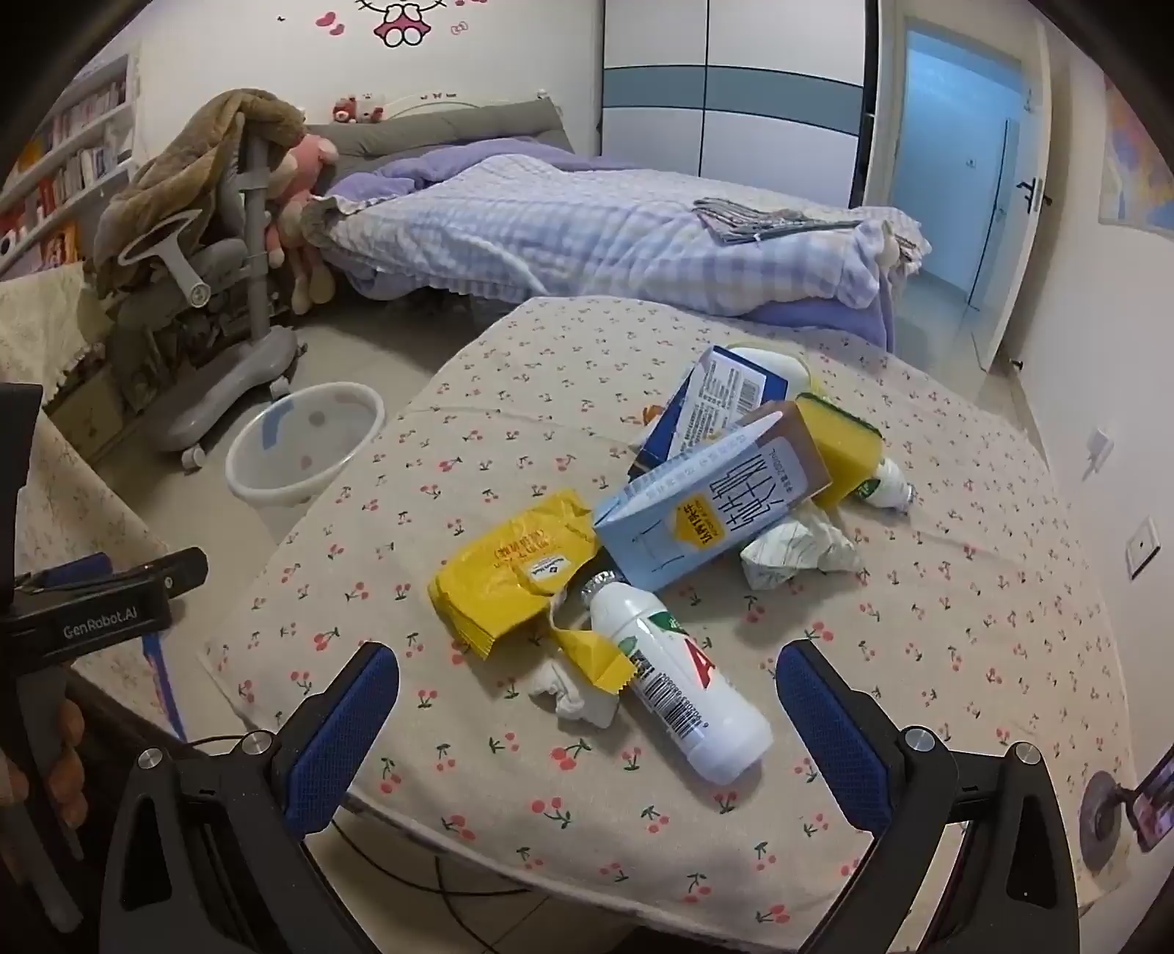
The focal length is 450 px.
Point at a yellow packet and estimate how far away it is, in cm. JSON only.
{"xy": [503, 581], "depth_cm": 23.4}
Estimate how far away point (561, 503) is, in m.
0.281
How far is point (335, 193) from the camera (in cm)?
103.8
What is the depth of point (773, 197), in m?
1.203
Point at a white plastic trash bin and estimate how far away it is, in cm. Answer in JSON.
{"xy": [287, 455], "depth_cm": 45.6}
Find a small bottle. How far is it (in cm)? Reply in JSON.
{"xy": [706, 717], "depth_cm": 16.7}
